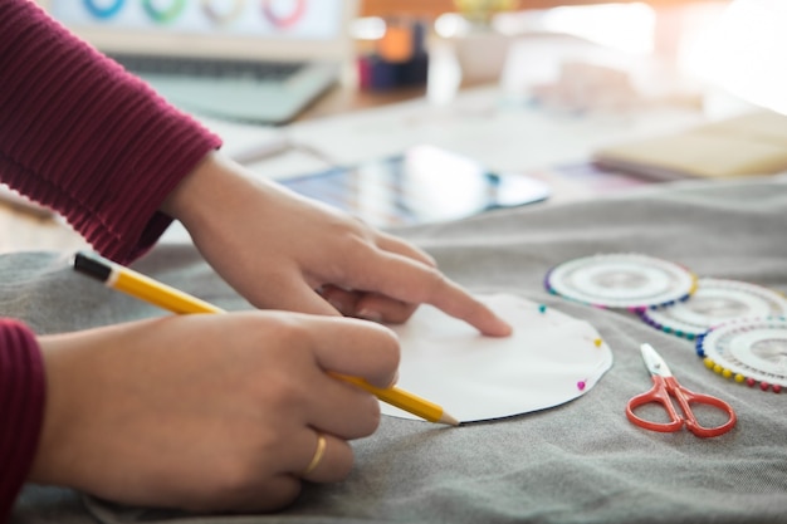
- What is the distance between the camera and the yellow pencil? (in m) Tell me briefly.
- 0.526 m or so.
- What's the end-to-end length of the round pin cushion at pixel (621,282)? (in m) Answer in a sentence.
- My estimate is 0.078 m.
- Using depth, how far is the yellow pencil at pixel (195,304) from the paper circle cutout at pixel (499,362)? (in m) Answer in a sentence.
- It's about 0.166 m.
